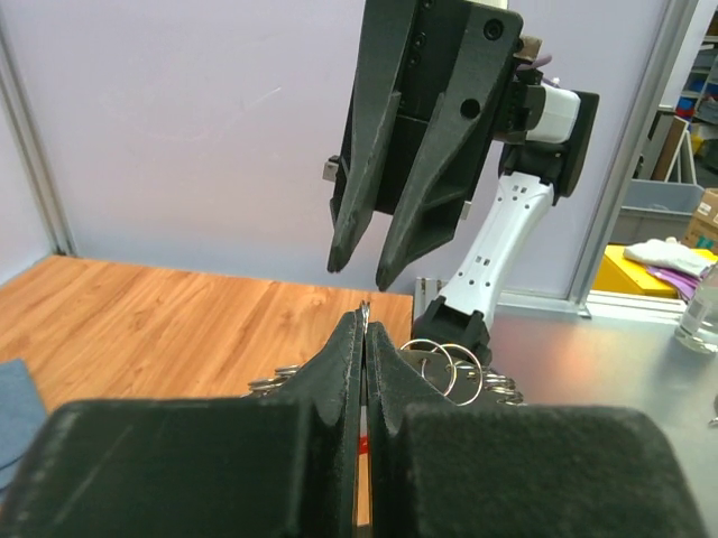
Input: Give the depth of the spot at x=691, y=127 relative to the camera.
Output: ~422.1 centimeters
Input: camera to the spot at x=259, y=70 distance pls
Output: ~69.3 centimeters
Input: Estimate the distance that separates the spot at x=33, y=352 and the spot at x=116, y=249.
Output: ~32.5 centimeters
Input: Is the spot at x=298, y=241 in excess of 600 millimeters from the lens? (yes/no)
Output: yes
